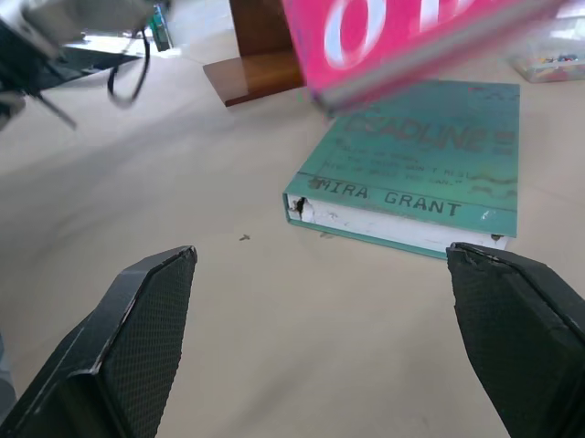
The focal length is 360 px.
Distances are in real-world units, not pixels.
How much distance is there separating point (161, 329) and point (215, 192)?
0.280 metres

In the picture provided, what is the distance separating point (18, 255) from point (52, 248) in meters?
0.030

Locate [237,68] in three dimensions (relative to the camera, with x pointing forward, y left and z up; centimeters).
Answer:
(57.8, 8.2, 24.4)

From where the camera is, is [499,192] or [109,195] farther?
[109,195]

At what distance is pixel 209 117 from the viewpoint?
0.472m

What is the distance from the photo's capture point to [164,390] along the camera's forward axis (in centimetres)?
7.5

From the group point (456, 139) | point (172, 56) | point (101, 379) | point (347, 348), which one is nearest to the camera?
point (101, 379)

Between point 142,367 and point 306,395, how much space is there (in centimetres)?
14.7

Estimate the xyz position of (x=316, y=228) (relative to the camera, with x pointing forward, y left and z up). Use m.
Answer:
(0.293, -0.024, -0.008)

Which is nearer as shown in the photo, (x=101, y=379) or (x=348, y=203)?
(x=101, y=379)

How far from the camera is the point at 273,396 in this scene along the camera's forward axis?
195 mm

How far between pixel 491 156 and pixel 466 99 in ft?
0.336

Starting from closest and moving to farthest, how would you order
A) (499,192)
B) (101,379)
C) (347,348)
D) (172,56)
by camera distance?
(101,379), (347,348), (499,192), (172,56)

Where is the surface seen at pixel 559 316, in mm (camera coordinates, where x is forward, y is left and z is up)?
(62, -48, -17)

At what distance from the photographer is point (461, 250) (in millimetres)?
93

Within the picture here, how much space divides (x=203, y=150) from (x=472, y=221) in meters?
0.289

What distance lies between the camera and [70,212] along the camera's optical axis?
1.153 feet

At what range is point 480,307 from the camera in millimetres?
82

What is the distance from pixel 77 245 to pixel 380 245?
26.0cm

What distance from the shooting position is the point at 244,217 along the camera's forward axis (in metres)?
0.316

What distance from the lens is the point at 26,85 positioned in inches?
11.87

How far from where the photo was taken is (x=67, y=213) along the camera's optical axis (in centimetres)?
35.1
